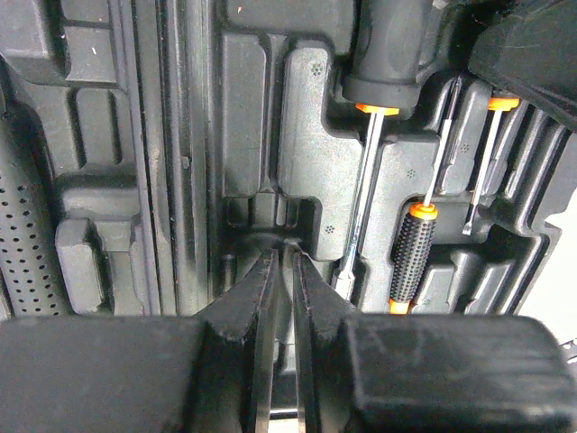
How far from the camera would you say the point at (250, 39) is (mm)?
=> 104 mm
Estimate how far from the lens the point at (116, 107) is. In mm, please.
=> 123 mm
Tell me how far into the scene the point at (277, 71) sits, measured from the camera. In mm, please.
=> 111 mm
